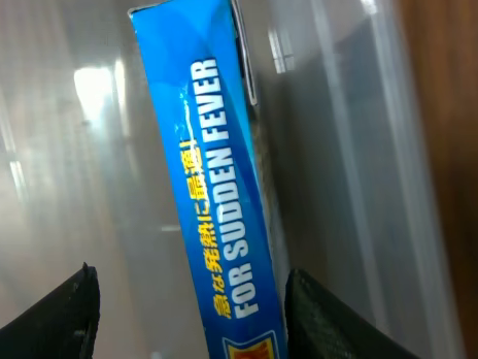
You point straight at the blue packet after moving 0.005 m right and 0.046 m up.
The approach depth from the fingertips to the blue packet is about 0.007 m.
